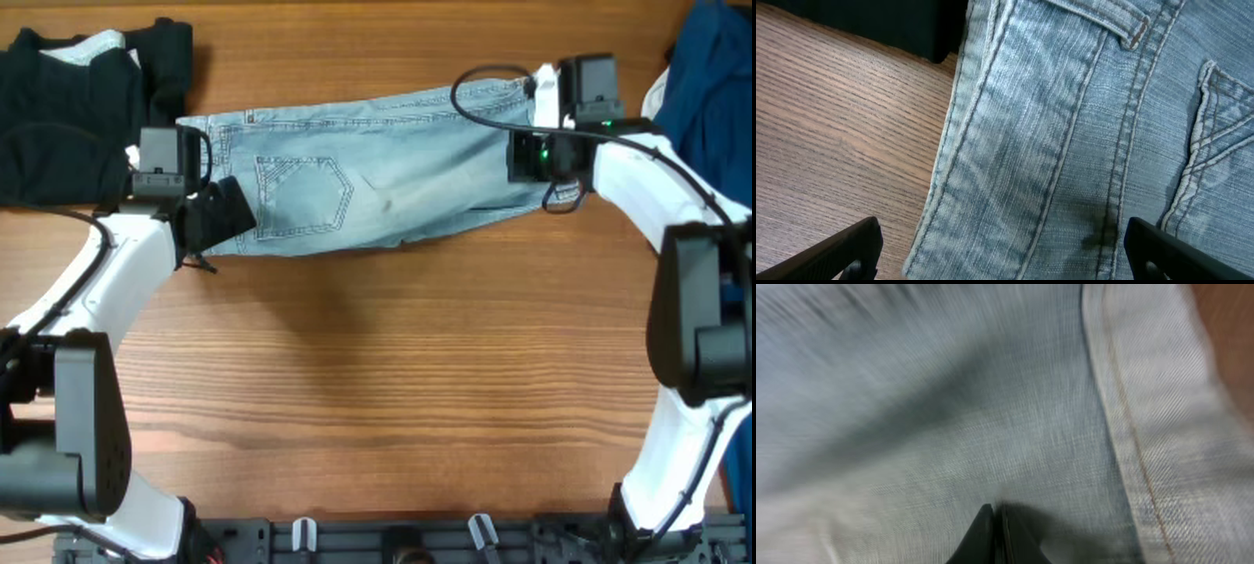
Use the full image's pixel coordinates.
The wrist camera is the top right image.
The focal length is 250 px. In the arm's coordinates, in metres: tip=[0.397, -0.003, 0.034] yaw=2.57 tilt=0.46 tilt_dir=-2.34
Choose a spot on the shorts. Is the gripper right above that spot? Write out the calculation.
Shorts: pixel (1067, 140)
Spot straight below the gripper: (996, 205)
Error right in the image ≈ 0.039 m
Error up in the image ≈ 0.034 m
Image right, in the arm's axes = (cos(yaw), sin(yaw)) = (cos(2.57), sin(2.57)) = (-0.841, 0.541)
Image up, in the arm's axes = (-sin(yaw), cos(yaw)) = (-0.541, -0.841)
Move = error right × image right + error up × image up = 0.039 × (-0.841, 0.541) + 0.034 × (-0.541, -0.841) = (-0.051, -0.007) m
Goal = tip + move = (0.397, -0.003) + (-0.051, -0.007) = (0.346, -0.010) m
Distance to move = √((-0.051)² + (-0.007)²) = 0.051 m
Lined up (within 0.02 m)? 0.051 ≥ 0.02, so no
